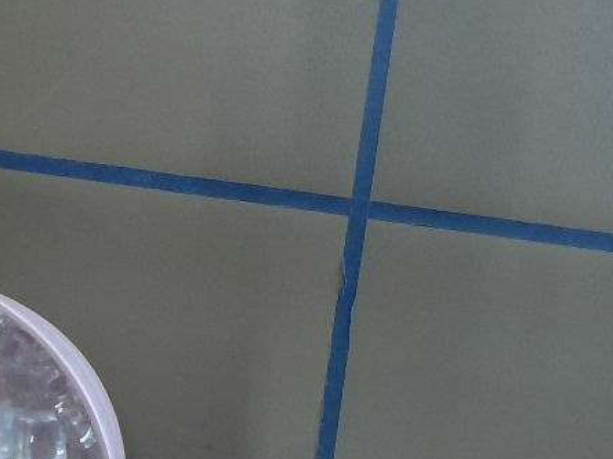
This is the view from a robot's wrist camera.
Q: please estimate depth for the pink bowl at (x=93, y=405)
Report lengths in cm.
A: 25.3
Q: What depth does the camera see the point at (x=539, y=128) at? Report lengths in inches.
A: 13.9
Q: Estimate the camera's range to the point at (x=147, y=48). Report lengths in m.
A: 0.357
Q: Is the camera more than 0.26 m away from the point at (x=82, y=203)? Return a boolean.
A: True
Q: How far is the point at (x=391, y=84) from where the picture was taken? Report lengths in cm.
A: 35.5
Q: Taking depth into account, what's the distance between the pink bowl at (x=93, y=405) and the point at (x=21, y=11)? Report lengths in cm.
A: 23.5
